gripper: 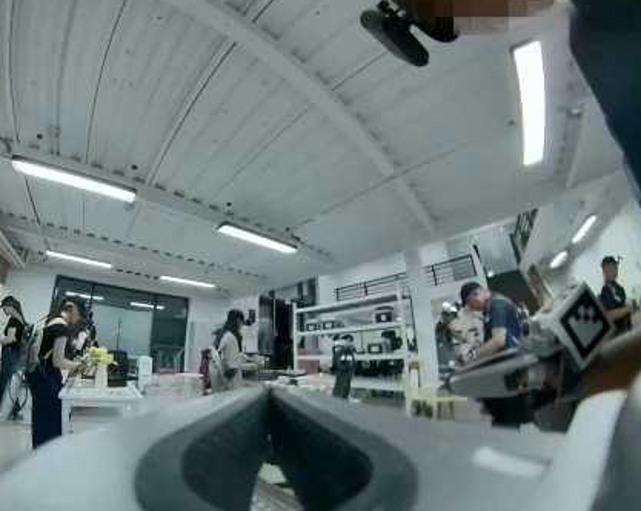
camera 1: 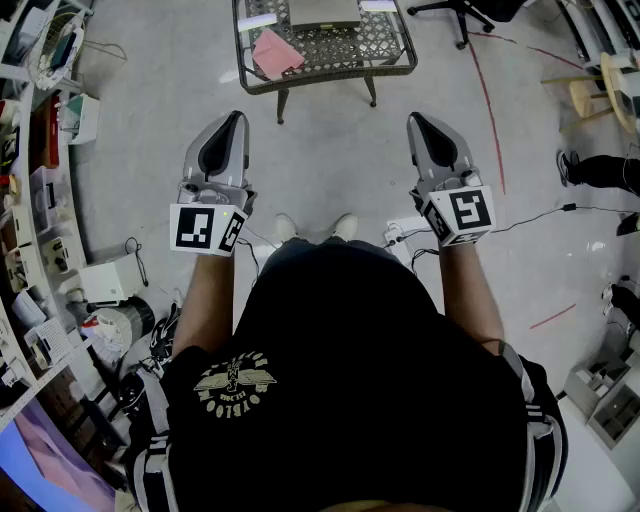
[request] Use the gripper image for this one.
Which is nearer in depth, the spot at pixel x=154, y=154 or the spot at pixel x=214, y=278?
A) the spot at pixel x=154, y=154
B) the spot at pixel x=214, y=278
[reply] A
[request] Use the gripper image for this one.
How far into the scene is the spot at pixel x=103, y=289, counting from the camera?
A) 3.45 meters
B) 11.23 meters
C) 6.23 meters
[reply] A
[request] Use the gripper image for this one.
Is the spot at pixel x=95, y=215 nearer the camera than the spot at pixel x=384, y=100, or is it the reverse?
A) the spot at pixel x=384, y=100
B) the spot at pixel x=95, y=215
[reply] A
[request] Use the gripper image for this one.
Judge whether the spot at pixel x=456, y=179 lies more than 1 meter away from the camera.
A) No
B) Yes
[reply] B
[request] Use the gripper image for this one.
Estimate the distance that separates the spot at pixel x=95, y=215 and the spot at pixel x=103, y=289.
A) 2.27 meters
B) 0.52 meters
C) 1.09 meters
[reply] A
